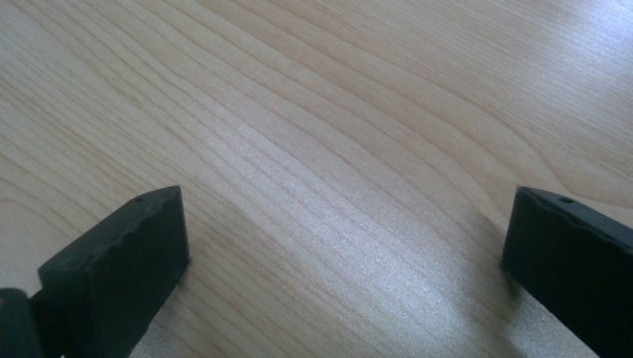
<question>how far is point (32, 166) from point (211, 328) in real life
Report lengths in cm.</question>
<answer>8.5 cm</answer>
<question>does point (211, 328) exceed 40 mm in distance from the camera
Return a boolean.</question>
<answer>True</answer>
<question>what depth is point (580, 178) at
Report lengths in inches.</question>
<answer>4.2 in</answer>
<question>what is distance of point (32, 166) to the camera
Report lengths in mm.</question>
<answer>111 mm</answer>
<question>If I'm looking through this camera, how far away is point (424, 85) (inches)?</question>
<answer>4.9 in</answer>
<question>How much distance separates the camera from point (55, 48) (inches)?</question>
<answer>5.3 in</answer>
